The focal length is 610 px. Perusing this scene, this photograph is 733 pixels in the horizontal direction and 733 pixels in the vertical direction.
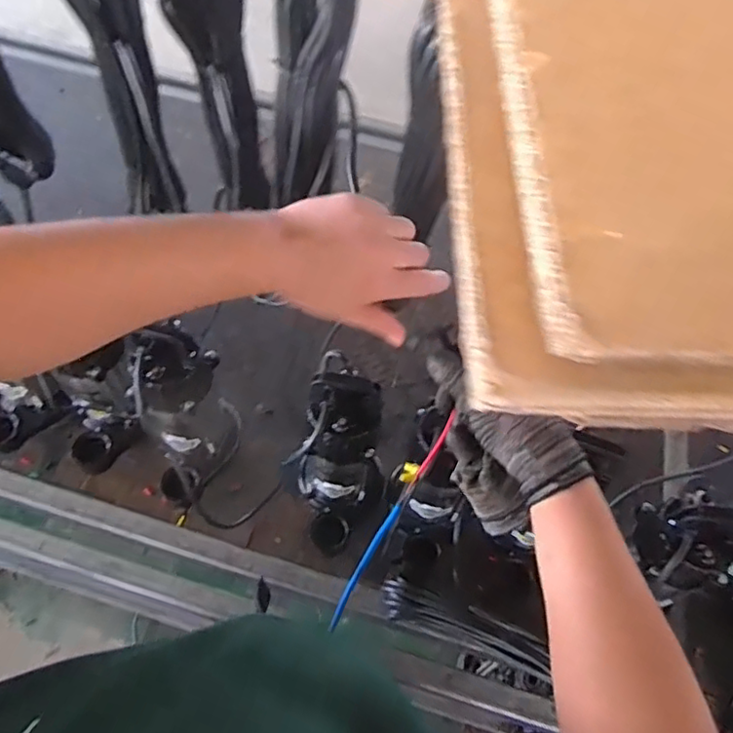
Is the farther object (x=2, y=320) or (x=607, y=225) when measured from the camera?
(x=2, y=320)

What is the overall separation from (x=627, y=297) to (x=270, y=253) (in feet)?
1.18

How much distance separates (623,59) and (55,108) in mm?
1542

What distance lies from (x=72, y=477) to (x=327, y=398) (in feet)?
1.54

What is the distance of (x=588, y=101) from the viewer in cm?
16.7

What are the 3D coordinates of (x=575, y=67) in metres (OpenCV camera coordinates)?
(0.059, -0.084, 0.171)

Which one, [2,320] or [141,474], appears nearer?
[2,320]

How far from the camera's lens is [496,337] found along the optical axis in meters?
0.15

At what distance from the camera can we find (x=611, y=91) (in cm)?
17.0

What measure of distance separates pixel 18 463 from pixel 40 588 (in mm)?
812

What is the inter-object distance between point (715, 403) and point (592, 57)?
102 mm

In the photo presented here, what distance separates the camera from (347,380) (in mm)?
673

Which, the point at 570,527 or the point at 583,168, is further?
the point at 570,527

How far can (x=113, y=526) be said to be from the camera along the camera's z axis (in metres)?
0.86

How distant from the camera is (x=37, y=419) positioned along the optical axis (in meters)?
0.89

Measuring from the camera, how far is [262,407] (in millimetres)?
995

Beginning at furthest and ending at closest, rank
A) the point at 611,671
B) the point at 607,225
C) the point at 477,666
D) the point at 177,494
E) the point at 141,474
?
the point at 477,666, the point at 141,474, the point at 177,494, the point at 611,671, the point at 607,225

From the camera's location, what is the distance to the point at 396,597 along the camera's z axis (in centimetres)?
81.4

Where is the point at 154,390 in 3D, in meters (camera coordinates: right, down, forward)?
(-0.255, 0.029, 0.731)

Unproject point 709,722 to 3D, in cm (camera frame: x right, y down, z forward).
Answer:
(22.4, 23.3, 39.8)

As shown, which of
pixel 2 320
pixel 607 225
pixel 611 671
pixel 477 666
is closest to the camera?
pixel 607 225

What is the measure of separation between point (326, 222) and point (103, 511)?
0.62 metres

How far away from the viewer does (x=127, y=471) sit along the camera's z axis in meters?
0.94
